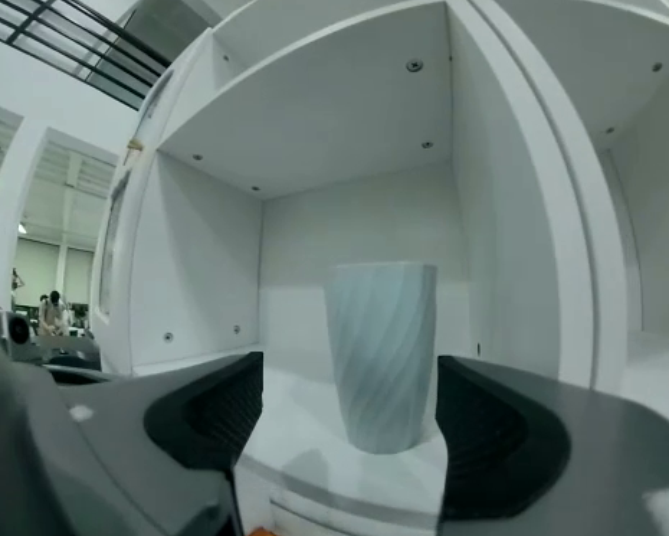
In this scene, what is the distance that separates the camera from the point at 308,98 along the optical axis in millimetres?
187

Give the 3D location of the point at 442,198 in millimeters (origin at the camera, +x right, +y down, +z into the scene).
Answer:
(158, -102, 287)

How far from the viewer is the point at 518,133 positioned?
0.066 meters

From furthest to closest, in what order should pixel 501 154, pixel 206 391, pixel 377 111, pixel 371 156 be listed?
pixel 371 156 → pixel 377 111 → pixel 501 154 → pixel 206 391

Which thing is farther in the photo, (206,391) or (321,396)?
(321,396)

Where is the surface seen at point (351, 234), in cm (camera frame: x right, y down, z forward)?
(2.8, -5.5, 35.0)

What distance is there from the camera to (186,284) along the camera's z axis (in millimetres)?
298

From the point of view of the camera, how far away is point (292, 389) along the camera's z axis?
0.225m

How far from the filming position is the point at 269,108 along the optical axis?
0.199 m

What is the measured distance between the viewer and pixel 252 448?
124 mm

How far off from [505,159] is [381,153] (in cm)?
22.3

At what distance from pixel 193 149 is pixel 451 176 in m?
0.378

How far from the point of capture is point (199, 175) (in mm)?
314

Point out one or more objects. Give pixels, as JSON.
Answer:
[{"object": "cup", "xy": [381, 353]}]

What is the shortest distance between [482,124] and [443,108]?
111 millimetres

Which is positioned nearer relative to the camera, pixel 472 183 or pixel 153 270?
pixel 472 183

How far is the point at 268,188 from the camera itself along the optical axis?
390 millimetres

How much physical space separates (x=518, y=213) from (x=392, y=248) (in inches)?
9.16
